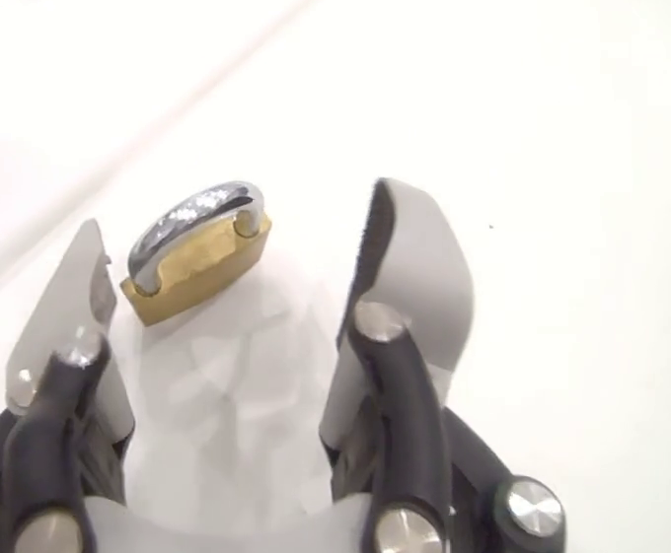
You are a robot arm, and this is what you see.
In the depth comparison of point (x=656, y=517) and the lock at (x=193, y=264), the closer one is the lock at (x=193, y=264).
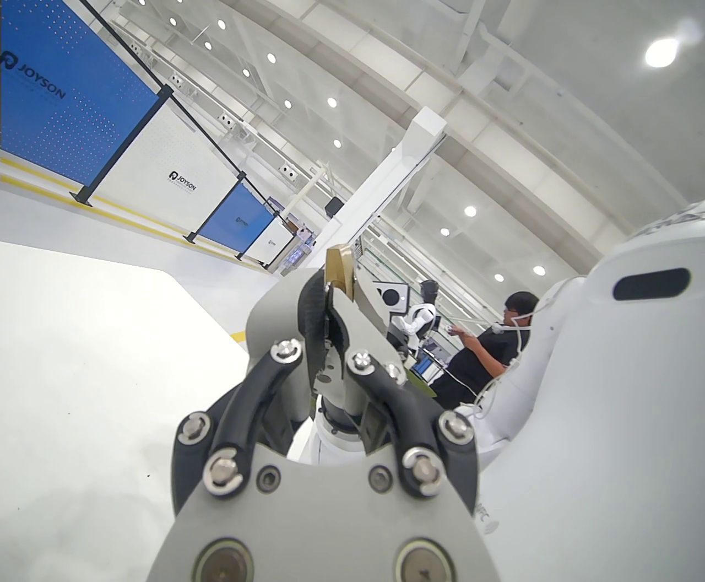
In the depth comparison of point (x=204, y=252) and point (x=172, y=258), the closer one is point (x=172, y=258).
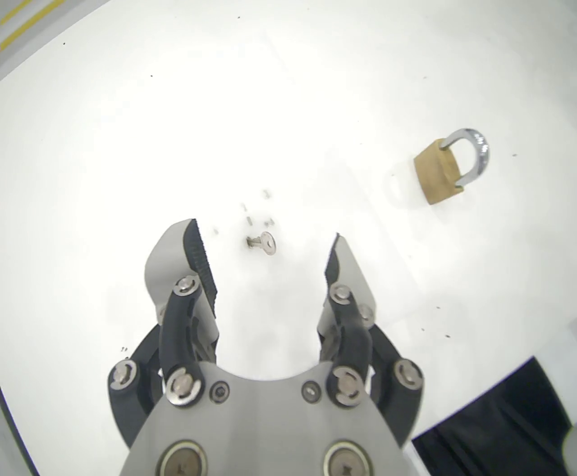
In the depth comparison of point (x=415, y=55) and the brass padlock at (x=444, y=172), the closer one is the brass padlock at (x=444, y=172).
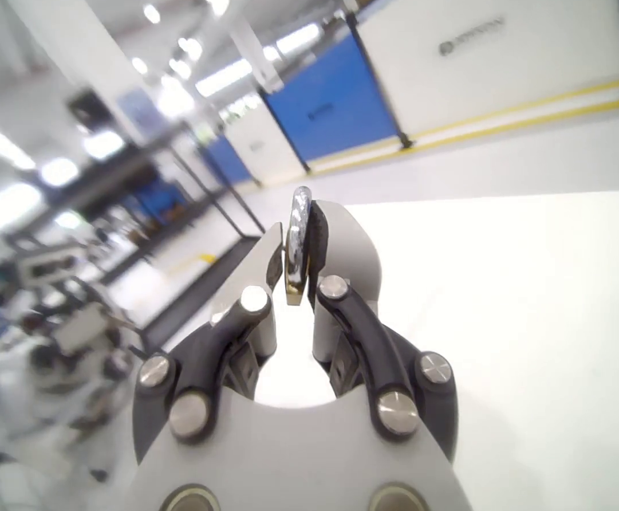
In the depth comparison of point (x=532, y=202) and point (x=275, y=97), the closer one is point (x=532, y=202).
